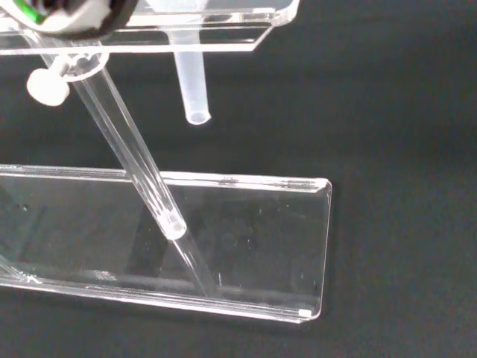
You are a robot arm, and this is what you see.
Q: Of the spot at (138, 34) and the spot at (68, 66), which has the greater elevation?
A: The spot at (138, 34).
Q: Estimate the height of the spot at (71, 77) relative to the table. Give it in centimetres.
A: 15.0 centimetres.
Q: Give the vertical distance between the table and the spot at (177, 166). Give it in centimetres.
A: 0.0 centimetres.
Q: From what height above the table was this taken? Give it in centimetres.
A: 25.5 centimetres.
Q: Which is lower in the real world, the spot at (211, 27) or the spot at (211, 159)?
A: The spot at (211, 159).
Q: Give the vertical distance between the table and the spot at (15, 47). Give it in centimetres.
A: 18.0 centimetres.
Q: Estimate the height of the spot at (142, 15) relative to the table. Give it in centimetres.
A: 18.5 centimetres.
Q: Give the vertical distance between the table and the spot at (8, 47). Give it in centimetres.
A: 18.1 centimetres.
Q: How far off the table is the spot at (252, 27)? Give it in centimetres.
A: 18.4 centimetres.
